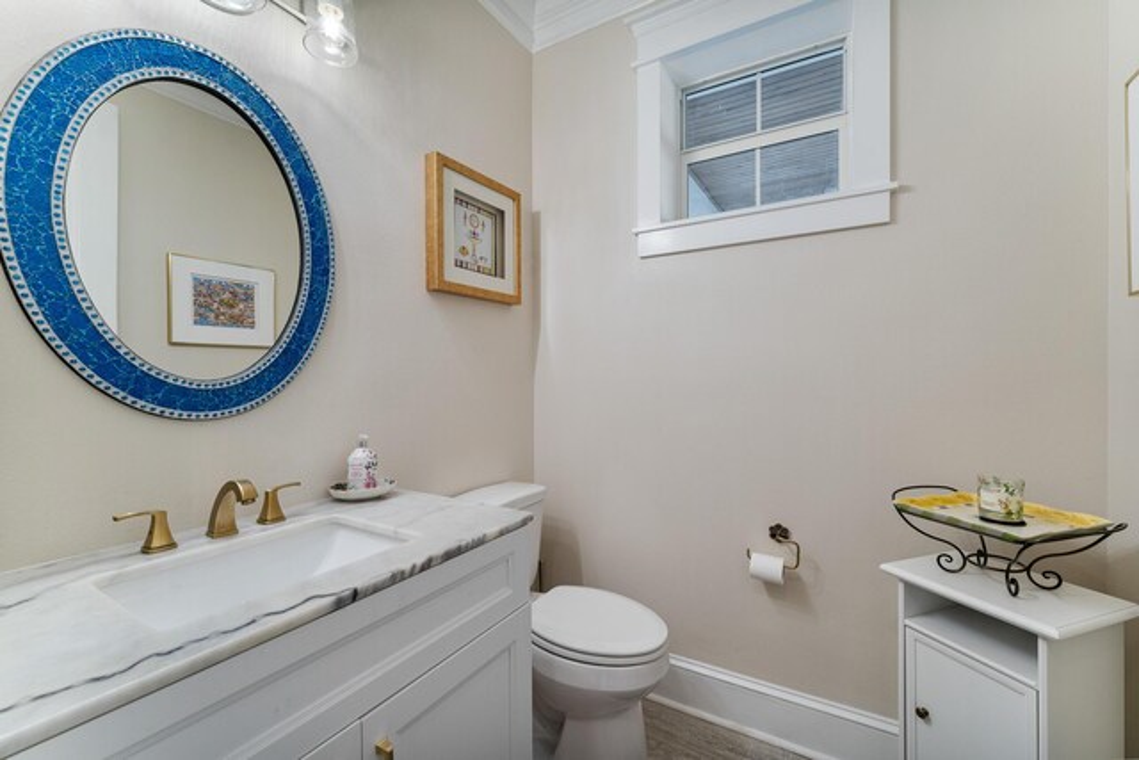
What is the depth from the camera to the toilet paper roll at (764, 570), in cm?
155.5
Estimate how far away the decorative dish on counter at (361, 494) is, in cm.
124.6
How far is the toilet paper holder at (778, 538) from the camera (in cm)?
159.2
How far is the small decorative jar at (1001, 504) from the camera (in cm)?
110.8
